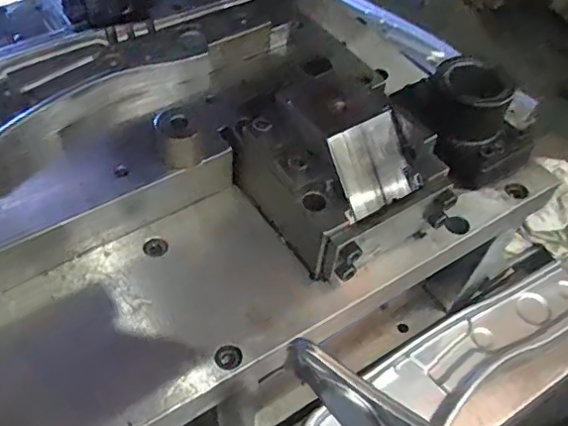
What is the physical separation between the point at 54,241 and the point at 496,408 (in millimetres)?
494

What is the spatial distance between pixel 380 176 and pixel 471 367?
0.30 meters

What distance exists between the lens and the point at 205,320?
46.6 centimetres

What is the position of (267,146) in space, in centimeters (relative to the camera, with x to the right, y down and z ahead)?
(-1.4, -5.3, 45.8)

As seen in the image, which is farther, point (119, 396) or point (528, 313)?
point (528, 313)

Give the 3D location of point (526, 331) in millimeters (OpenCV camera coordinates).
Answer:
(280, 138, 668)

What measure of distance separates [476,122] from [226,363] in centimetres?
30.8

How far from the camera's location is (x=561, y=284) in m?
0.70

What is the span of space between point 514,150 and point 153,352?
0.36 metres

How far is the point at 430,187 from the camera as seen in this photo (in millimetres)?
464

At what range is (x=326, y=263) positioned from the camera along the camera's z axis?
0.45m

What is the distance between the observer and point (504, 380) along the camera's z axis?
64.0 centimetres

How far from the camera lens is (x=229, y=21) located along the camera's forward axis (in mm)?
606

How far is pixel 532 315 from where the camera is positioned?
675 mm

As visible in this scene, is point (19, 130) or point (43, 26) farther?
point (43, 26)

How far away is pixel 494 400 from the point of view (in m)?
0.63

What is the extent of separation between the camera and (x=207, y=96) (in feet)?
1.75

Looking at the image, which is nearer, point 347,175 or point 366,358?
point 347,175

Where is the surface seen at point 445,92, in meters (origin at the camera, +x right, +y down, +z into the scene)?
(0.146, -0.109, 0.533)

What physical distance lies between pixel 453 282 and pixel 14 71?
0.48 m

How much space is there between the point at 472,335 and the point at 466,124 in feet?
0.84
